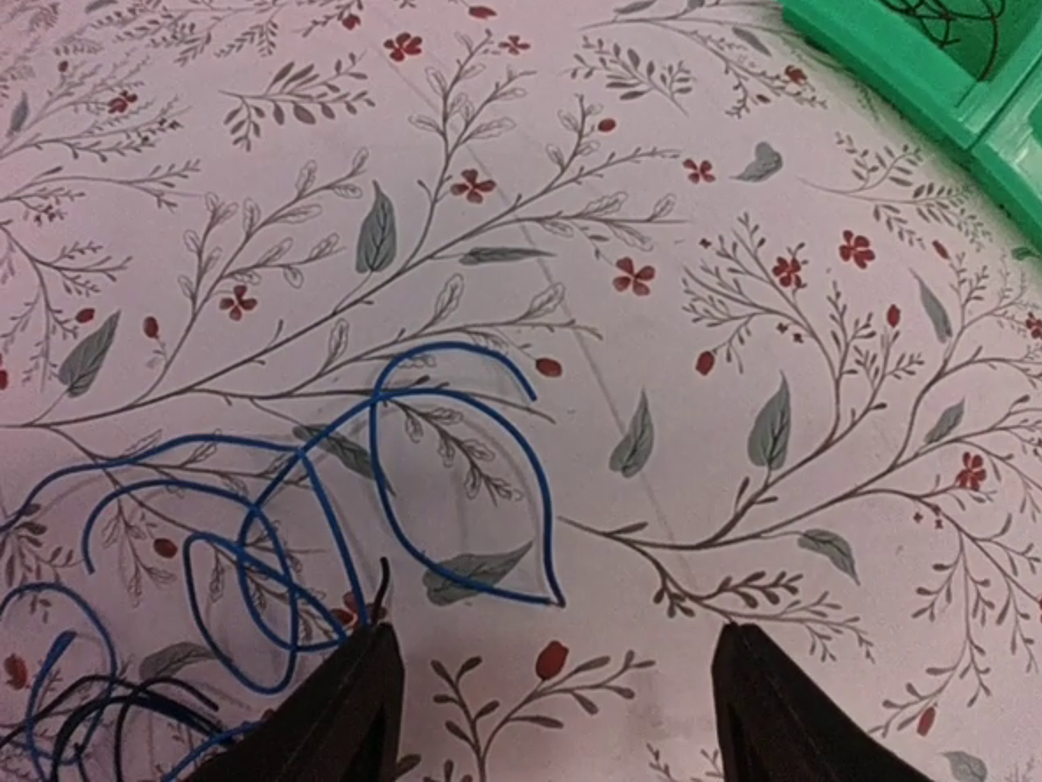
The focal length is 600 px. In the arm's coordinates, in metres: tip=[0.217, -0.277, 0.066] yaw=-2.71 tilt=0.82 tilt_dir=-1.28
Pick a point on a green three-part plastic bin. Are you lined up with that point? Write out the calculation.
Green three-part plastic bin: pixel (1037, 127)
Spot straight below the gripper: (525, 623)
Gap right in the picture ≈ 0.226 m
Gap up in the picture ≈ 0.183 m
Picture right, in the arm's axes = (cos(yaw), sin(yaw)) = (cos(-2.71), sin(-2.71)) = (-0.908, -0.418)
Picture up, in the arm's axes = (-sin(yaw), cos(yaw)) = (0.418, -0.908)
Move = gap right × picture right + gap up × picture up = 0.226 × (-0.908, -0.418) + 0.183 × (0.418, -0.908) = (-0.129, -0.261) m
Target = tip + move = (0.217, -0.277) + (-0.129, -0.261) = (0.088, -0.538) m
Length of the move = √((-0.129)² + (-0.261)²) = 0.291 m
Lined up (within 0.02 m)? 0.291 ≥ 0.02, so no
